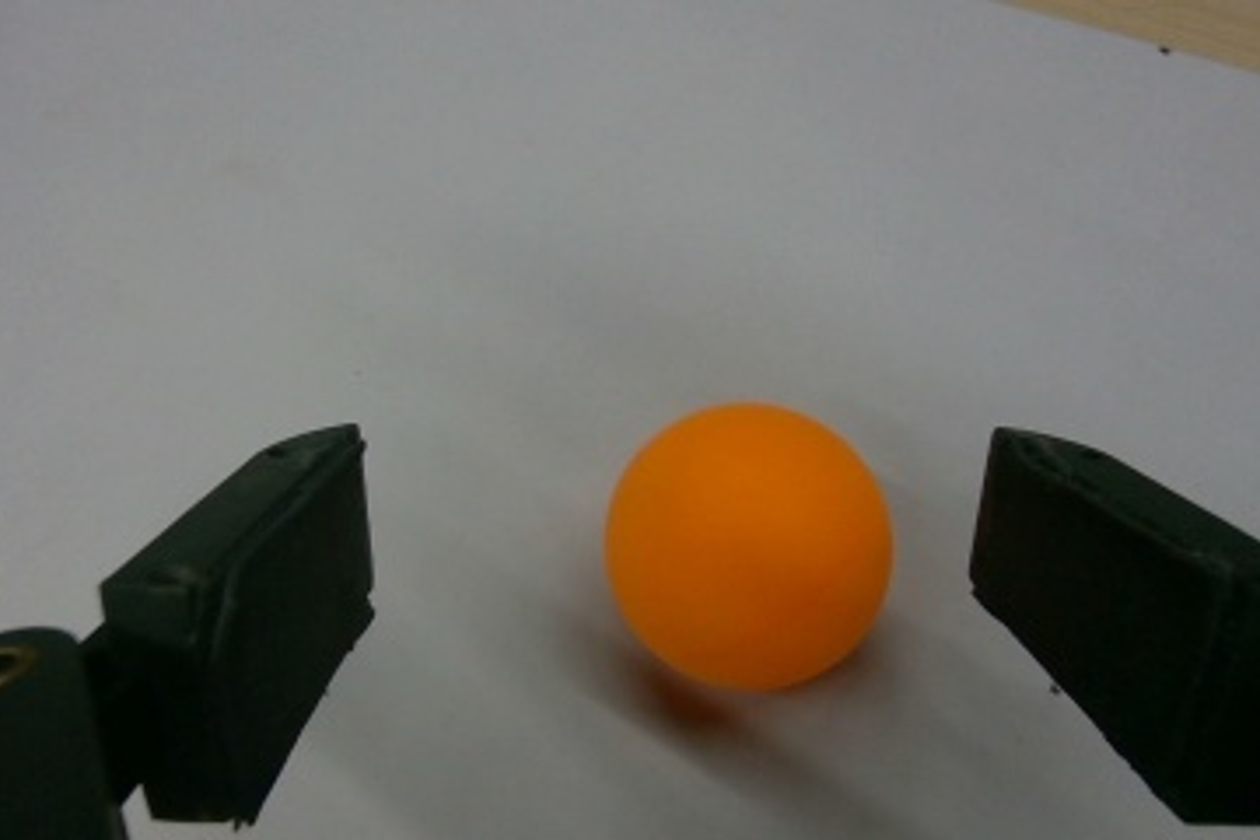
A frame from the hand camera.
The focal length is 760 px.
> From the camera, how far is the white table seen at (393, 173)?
17.2 centimetres
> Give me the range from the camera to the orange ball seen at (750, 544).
9.1 centimetres
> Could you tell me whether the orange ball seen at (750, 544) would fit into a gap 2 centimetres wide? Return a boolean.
false
